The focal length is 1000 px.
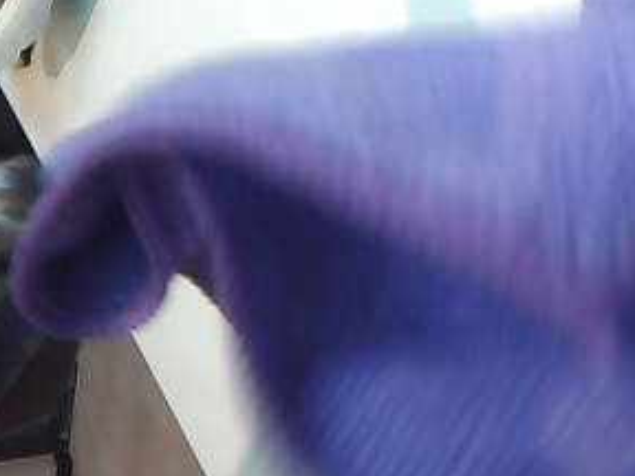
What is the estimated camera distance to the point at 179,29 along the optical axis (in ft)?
1.73

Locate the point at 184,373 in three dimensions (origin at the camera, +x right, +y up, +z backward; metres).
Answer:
(-0.066, -0.067, -0.532)

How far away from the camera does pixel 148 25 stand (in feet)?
1.88

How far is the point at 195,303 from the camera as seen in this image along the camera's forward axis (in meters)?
0.51

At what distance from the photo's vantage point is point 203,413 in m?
0.51

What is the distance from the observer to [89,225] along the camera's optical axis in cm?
17.6

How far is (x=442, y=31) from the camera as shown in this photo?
31.3 cm

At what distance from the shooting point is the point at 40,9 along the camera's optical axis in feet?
2.19

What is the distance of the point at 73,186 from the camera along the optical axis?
0.17 metres

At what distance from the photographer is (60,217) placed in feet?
0.57

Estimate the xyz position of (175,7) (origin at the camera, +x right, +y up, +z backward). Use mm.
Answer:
(-75, 121, -534)

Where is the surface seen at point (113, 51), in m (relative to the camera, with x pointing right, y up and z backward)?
(-0.125, 0.115, -0.634)
